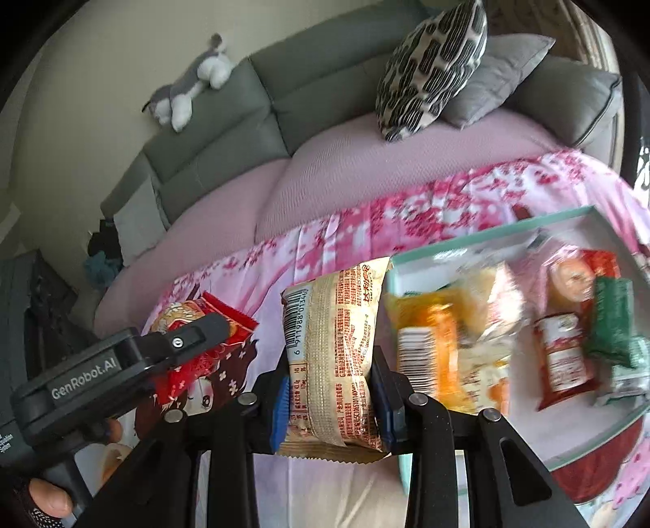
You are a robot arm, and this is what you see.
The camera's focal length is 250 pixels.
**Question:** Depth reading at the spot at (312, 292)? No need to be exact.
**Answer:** approx. 117 millimetres

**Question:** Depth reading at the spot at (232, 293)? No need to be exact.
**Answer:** approx. 411 millimetres

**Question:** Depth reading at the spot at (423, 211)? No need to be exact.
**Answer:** approx. 326 millimetres

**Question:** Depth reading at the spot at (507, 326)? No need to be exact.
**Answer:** approx. 148 millimetres

